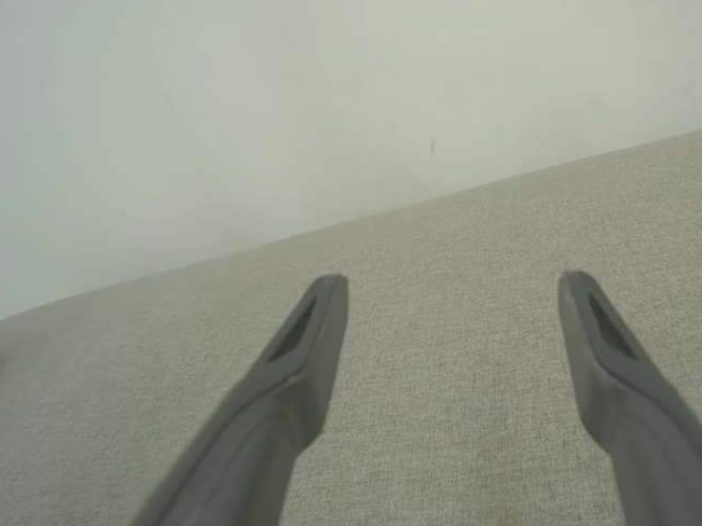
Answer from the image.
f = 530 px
extra depth of the surface at (92, 362) over the surface at (604, 500) = 10.5in
nearer to lens (the surface at (256, 9) / the surface at (558, 407)) = the surface at (558, 407)
camera proximity the surface at (4, 251) vs the surface at (544, 81) = the surface at (544, 81)
estimated depth of the surface at (583, 22) = 19.7in
the surface at (4, 251)–the surface at (558, 407) distance = 34.6in
